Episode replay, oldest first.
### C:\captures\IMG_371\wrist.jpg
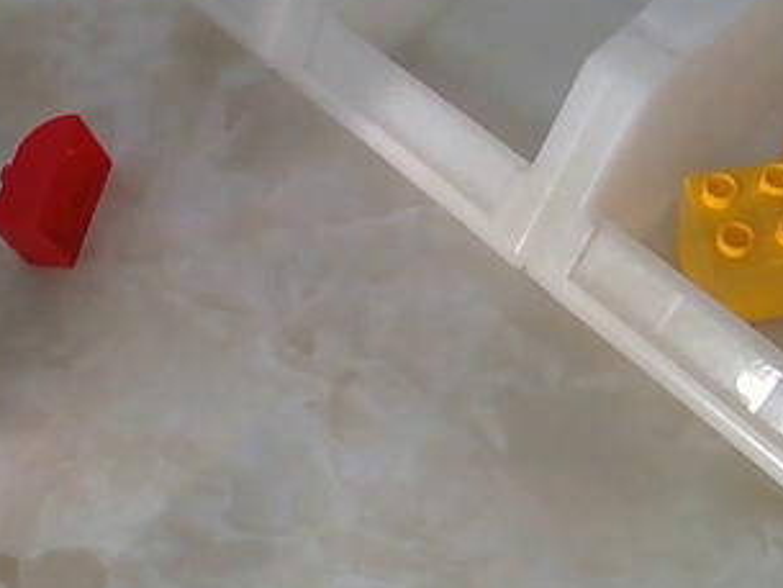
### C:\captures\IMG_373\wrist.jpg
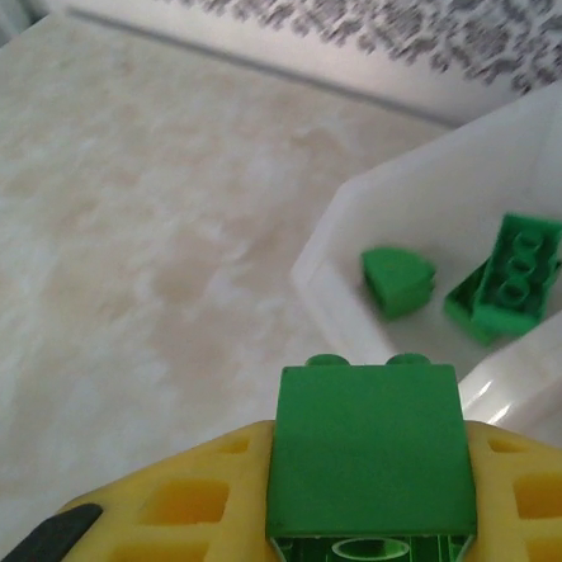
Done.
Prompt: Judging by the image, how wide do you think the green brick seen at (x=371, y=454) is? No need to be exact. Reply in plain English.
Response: The green brick seen at (x=371, y=454): about 3 centimetres.

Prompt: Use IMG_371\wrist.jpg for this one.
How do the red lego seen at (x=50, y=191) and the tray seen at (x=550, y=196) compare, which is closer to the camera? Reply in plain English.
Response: The tray is closest.

